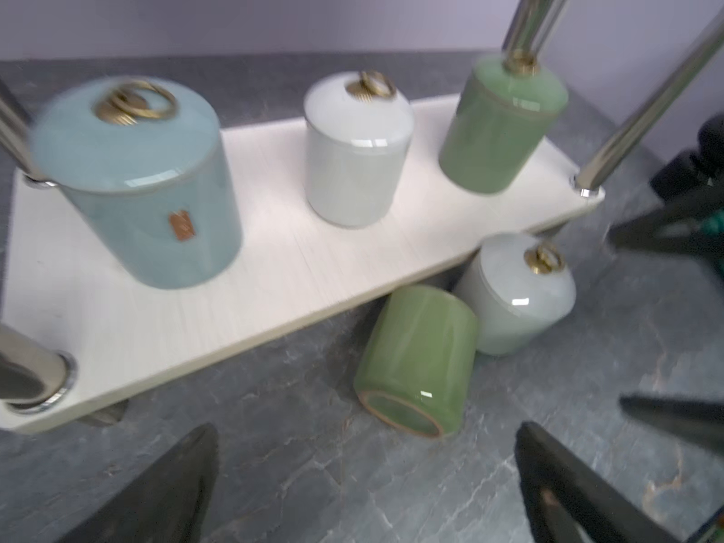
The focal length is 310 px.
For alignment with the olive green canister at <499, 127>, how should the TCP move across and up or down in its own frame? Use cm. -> You'd move 11.1 centimeters to the right and 7.2 centimeters up.
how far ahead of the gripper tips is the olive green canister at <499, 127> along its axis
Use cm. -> Still 20.1 centimeters.
